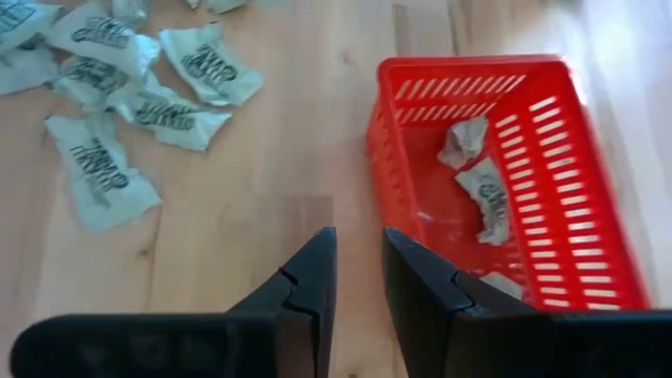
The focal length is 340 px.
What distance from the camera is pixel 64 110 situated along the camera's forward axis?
0.541 feet

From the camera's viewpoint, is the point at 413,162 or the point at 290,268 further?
the point at 413,162

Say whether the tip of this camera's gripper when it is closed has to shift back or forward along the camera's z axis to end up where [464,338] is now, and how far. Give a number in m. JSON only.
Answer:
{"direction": "back", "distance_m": 0.052}

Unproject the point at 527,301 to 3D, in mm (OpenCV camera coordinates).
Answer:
(115, 68, 201)

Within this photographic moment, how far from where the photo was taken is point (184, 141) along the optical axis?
6.77 inches

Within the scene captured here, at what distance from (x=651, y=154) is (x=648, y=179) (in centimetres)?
2.2

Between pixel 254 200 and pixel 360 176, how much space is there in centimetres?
6.1

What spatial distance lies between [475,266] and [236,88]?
16.8 cm

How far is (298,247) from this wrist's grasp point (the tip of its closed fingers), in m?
0.077

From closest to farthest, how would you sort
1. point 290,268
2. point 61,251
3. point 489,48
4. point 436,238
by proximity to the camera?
point 290,268 < point 61,251 < point 436,238 < point 489,48

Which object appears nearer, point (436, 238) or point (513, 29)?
point (436, 238)

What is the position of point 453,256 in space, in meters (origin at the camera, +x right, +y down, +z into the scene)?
(0.068, 0.040, 0.197)

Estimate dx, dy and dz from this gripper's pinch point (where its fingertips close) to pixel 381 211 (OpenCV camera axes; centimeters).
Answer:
(1.6, -0.5, 8.2)

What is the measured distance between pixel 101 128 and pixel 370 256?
15.0cm

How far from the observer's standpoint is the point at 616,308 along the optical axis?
0.548 feet

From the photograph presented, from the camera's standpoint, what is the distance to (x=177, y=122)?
17.2 cm

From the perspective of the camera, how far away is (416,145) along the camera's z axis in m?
0.208

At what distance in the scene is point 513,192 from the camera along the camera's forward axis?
0.211 meters

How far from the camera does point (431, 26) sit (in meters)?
0.234

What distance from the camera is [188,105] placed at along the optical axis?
17.5 cm

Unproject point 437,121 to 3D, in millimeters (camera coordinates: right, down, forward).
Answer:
(62, -40, 207)

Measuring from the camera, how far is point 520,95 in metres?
0.196

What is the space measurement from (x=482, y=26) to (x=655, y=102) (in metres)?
0.164

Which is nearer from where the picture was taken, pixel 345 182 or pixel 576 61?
pixel 345 182

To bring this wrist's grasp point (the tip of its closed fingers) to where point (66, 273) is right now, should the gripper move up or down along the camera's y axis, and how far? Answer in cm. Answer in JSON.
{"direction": "down", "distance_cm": 2.0}

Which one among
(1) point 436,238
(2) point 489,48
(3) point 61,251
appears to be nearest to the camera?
(3) point 61,251

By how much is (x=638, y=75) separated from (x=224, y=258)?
0.348 m
